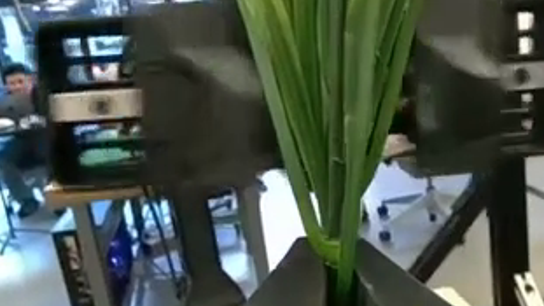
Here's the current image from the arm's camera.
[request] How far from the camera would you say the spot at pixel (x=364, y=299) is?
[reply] Roughly 3.2 in from the viewpoint.
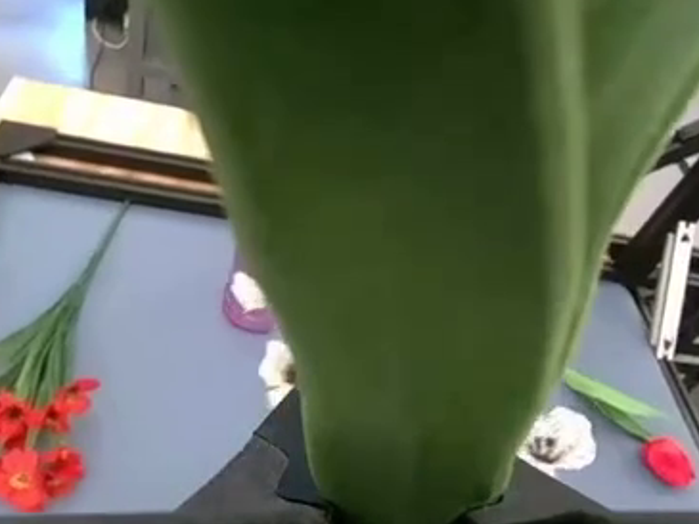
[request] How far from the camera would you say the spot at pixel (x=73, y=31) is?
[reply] Roughly 95.4 in from the viewpoint.
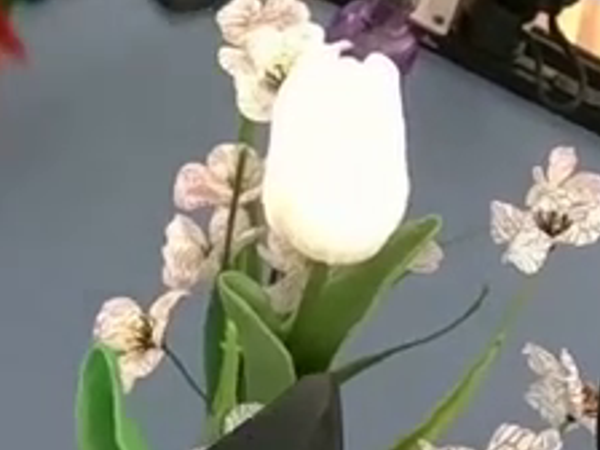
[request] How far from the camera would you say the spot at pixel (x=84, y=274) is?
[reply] Roughly 20.3 in from the viewpoint.
